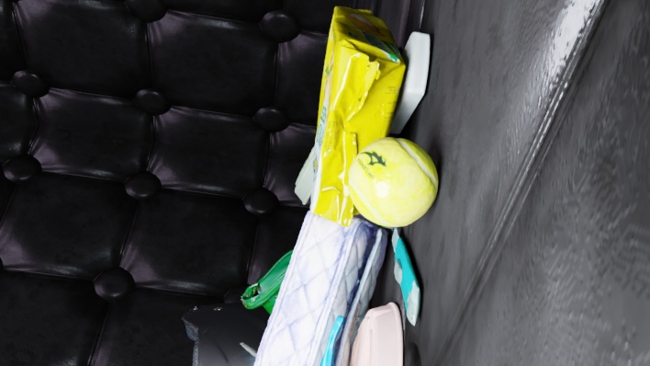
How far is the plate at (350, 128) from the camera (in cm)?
105.7
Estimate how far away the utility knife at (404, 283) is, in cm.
69.2
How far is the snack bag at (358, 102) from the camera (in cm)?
80.7
